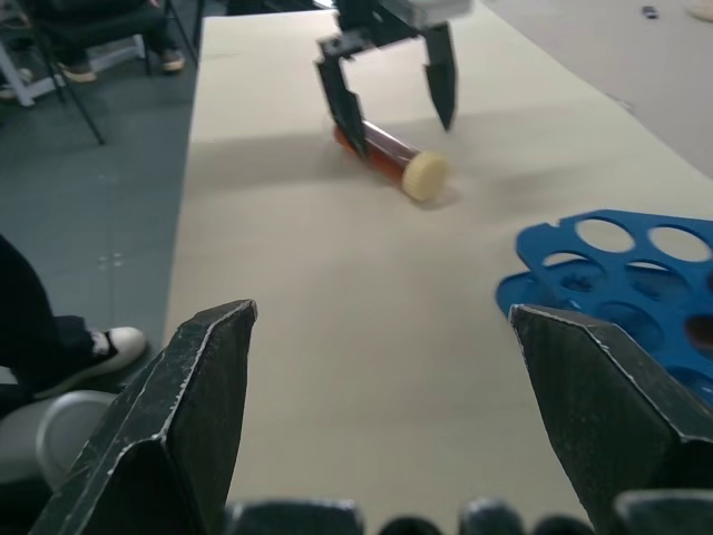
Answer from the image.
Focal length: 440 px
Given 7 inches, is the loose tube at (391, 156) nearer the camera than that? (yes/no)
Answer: No
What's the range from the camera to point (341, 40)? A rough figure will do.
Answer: 11 inches
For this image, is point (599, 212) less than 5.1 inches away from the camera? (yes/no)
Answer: No
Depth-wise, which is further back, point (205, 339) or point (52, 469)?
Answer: Point (52, 469)
